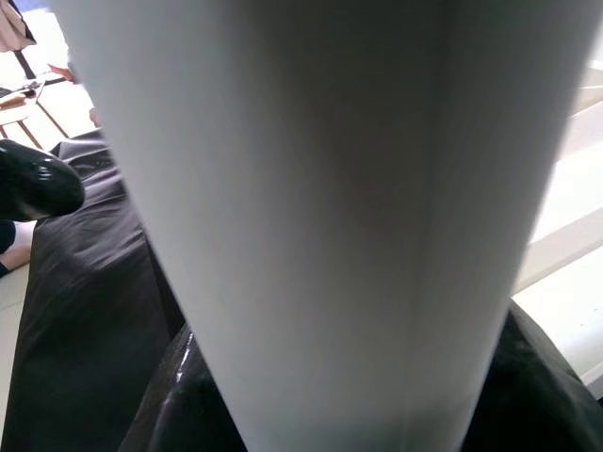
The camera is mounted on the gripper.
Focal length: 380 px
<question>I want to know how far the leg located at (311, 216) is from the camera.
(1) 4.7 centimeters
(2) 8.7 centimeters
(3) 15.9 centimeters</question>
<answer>1</answer>
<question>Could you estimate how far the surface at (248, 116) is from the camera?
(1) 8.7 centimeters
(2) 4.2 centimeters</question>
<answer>2</answer>
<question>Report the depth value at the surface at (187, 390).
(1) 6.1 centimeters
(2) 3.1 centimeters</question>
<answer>1</answer>
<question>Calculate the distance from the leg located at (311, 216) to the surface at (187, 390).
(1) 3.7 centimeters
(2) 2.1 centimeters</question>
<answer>1</answer>
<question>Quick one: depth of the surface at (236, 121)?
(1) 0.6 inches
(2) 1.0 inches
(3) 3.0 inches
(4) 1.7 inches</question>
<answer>4</answer>
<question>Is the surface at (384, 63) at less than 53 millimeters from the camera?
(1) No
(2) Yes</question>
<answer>2</answer>
